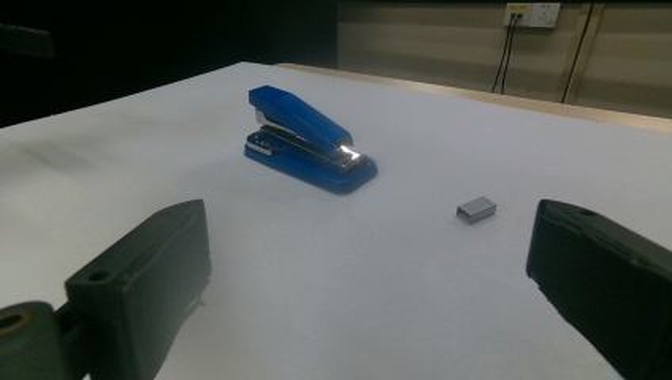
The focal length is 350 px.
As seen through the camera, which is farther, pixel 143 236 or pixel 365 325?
pixel 365 325

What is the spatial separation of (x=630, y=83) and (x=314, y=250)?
1461 millimetres

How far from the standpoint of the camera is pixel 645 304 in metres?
0.06

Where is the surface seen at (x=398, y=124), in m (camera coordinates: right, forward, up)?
(0.069, 0.379, 0.072)

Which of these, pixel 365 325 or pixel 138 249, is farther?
pixel 365 325

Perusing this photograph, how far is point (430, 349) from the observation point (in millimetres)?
158

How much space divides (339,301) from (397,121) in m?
0.25

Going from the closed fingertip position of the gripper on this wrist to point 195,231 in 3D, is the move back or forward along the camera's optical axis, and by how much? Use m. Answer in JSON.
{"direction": "back", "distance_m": 0.031}

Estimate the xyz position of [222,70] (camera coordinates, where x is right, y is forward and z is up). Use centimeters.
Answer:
(-21.2, 64.7, 22.5)

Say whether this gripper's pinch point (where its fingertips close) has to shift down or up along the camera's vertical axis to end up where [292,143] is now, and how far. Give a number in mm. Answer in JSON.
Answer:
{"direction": "up", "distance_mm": 47}

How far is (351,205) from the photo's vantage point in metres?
0.26

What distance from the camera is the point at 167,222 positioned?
0.08 metres

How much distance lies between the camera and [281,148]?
31.3 centimetres

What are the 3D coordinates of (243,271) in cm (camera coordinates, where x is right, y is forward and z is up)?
(-5.5, 20.7, -4.9)

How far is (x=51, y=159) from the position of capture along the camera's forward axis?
0.36 metres

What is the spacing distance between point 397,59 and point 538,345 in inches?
62.57

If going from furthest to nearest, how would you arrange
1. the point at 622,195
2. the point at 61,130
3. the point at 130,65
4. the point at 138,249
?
the point at 130,65 > the point at 61,130 > the point at 622,195 > the point at 138,249

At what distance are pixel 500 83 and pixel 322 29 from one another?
74.8cm

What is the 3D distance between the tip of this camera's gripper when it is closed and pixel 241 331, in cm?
10.5

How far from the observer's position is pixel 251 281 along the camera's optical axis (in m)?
0.20

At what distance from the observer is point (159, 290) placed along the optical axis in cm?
6.7

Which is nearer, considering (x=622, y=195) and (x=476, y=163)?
(x=622, y=195)

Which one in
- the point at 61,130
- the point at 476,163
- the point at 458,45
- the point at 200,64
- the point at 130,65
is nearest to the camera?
the point at 476,163

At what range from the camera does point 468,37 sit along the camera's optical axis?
137.7 cm

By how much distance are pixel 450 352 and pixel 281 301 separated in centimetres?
8.9

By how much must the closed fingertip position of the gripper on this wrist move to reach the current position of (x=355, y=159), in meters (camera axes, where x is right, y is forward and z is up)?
(0.008, 0.171, 0.032)

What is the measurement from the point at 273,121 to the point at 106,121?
10.96 inches
